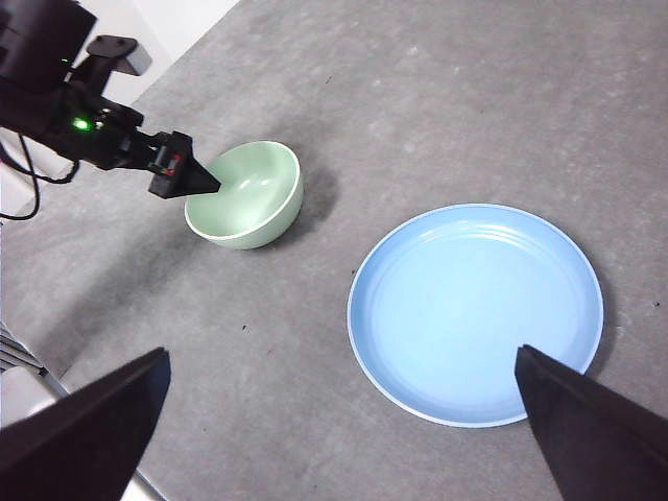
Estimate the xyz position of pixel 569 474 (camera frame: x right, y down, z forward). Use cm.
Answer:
(4.7, 4.7, 9.8)

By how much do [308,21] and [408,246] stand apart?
51.9cm

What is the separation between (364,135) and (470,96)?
132 mm

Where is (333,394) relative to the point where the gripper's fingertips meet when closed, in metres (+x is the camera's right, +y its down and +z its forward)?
(-0.009, 0.095, 0.282)

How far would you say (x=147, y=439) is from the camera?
11.1 cm

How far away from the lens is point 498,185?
0.48 meters

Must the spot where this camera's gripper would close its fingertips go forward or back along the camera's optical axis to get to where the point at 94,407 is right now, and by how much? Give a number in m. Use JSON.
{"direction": "back", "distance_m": 0.032}

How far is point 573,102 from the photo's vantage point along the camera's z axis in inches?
19.94

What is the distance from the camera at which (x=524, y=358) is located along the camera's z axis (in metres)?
0.12

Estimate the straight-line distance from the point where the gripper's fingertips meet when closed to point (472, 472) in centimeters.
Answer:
27.0

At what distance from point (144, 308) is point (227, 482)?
0.23m

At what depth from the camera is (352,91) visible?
64.1 centimetres

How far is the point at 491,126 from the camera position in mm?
525

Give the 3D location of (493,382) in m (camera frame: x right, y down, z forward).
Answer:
(0.117, 0.104, 0.367)

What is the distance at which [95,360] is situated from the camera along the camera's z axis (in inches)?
20.10

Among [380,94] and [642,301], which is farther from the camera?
[380,94]

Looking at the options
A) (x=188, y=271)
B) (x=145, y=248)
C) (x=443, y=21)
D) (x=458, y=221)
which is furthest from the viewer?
(x=443, y=21)

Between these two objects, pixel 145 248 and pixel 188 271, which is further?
pixel 145 248

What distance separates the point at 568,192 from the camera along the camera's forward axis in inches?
17.61

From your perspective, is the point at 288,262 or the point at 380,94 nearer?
the point at 288,262

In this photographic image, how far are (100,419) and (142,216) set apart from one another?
0.58m

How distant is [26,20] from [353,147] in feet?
1.12

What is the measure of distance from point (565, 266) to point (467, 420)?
0.500 ft

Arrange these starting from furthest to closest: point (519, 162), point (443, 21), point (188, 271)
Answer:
point (443, 21) > point (188, 271) > point (519, 162)

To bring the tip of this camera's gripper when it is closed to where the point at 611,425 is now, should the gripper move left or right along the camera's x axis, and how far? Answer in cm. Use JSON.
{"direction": "right", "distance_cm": 4.7}

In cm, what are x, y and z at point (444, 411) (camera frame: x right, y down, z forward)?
(7.8, 12.4, 36.0)

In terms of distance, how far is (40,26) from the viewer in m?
0.36
